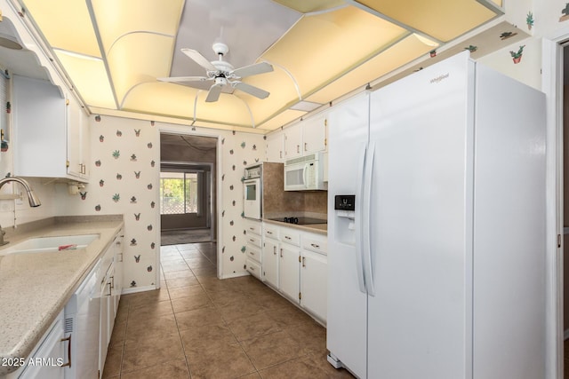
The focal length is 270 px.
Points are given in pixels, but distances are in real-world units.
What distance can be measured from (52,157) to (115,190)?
4.79ft

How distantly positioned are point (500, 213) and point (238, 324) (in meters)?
2.38

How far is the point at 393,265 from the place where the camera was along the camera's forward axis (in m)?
1.52

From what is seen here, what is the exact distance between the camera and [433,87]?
4.41 ft

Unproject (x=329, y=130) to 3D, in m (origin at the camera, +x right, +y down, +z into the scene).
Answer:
(0.34, -0.45, 2.07)

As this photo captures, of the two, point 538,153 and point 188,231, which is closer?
point 538,153

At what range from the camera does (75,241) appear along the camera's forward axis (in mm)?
2215

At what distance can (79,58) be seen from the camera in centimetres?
223

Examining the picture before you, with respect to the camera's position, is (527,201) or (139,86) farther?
(139,86)

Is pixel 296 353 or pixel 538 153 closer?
pixel 538 153

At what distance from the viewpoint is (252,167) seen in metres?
4.10

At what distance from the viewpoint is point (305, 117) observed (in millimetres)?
3652

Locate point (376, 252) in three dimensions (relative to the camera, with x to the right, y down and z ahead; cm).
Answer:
(55, 38, 162)

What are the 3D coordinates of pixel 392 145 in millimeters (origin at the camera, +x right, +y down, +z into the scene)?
(614, -253, 1537)

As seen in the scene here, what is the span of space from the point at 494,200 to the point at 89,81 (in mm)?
3429

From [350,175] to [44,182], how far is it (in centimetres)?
304

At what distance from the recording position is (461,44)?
181 centimetres

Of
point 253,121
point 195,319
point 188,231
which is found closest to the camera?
point 195,319

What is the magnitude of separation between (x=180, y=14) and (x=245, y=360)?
268cm

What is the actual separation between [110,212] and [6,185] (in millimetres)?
1586

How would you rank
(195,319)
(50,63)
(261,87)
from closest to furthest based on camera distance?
(50,63) < (195,319) < (261,87)

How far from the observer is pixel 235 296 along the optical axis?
3.42 meters

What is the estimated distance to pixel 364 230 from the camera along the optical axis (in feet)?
5.43
